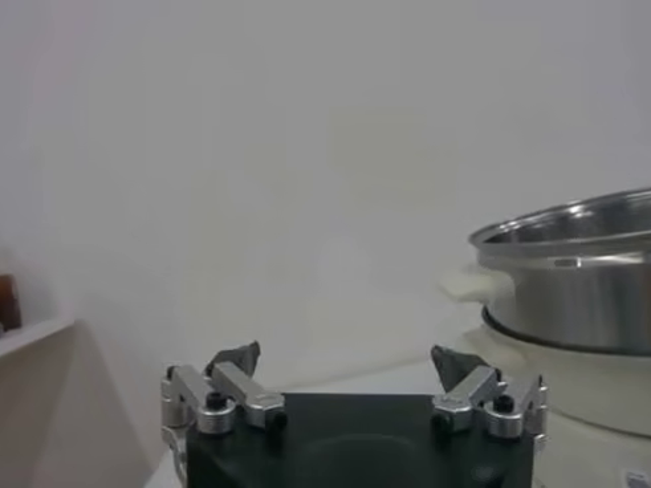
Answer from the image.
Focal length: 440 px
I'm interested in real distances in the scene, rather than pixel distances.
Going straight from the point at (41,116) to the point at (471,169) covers 69.0 cm.
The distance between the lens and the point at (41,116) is 69.8 cm.
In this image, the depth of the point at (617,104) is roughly 66.1 cm.
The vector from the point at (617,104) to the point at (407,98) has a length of 32.2 cm.
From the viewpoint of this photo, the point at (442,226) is 69.7 cm away.
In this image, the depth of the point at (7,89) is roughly 69.6 cm.
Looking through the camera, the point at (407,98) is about 67.7 cm away.
